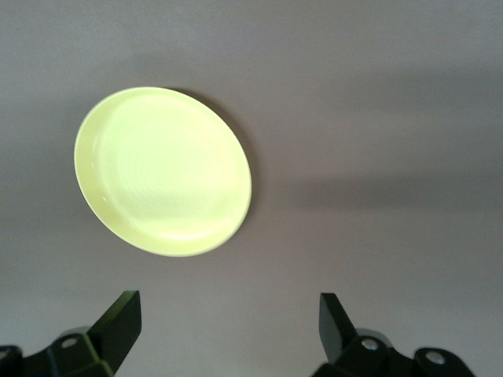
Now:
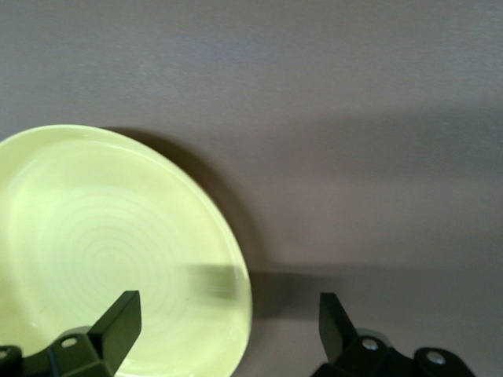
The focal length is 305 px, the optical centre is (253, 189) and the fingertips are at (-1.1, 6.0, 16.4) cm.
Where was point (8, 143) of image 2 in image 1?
[101, 102]
